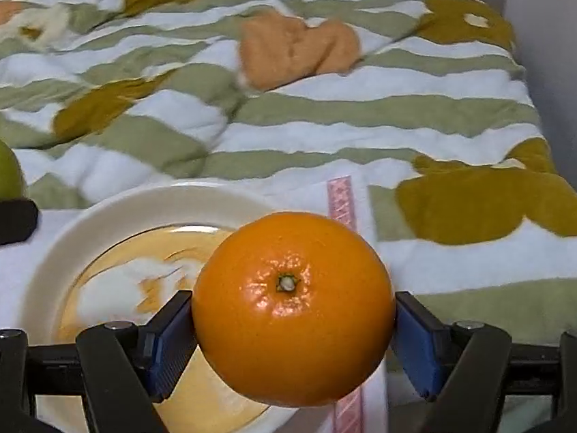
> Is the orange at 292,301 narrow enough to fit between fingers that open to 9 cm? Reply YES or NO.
YES.
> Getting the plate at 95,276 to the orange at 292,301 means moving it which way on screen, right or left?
right
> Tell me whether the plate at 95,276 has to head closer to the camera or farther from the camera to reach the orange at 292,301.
closer
